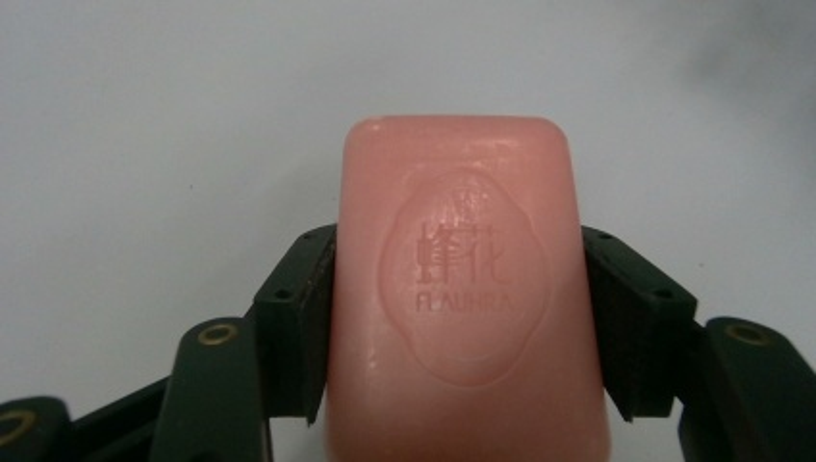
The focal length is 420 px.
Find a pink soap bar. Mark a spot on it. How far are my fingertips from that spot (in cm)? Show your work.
Where the fingertips would meet: at (443, 259), depth ≈ 11.4 cm
Pink soap bar: at (466, 372), depth ≈ 6.9 cm
Forward = object depth - fingertip depth = 6.9 - 11.4 = -4.5 cm
Right of the fingertips ≈ 0.0 cm
Down from the fingertips ≈ 1.6 cm
Distance = sqrt(forward^2 + right^2 + down^2) = sqrt((-4.5)^2 + 0.0^2 + 1.6^2) = 4.8 cm
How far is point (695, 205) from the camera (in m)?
0.14
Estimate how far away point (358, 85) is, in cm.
16.0
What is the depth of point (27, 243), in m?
0.14
